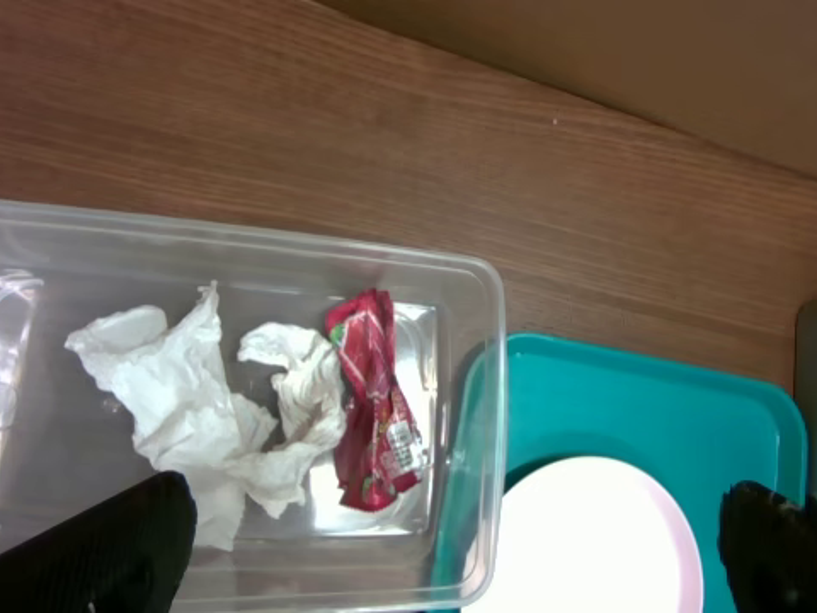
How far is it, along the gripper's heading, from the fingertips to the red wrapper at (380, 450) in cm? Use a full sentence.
Ignoring sideways offset, the red wrapper at (380, 450) is ahead of the fingertips along the tool axis by 19.9 centimetres.

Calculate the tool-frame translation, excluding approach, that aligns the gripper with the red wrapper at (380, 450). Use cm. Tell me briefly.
Shift 5.0 centimetres left and 15.9 centimetres down.

